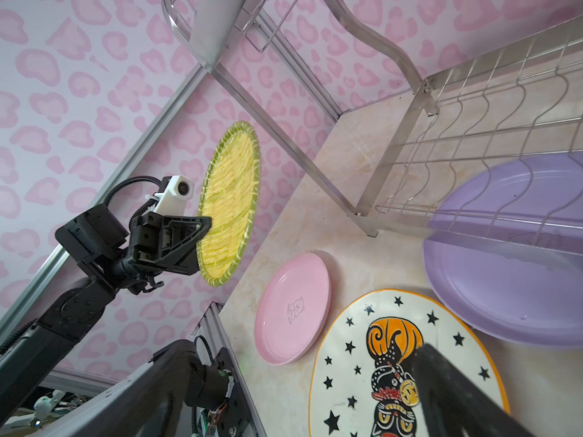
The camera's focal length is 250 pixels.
Give an estimate of the distance between the star plate at pixel x=405, y=363 and the spot at pixel x=478, y=336. In cm, please. 8.0 cm.
Estimate the true distance between the spot at pixel x=306, y=126 and the spot at pixel x=77, y=119. In cm, please. 61.6 cm.
Camera distance of the star plate at pixel x=405, y=363 in cm? 27.3 cm.
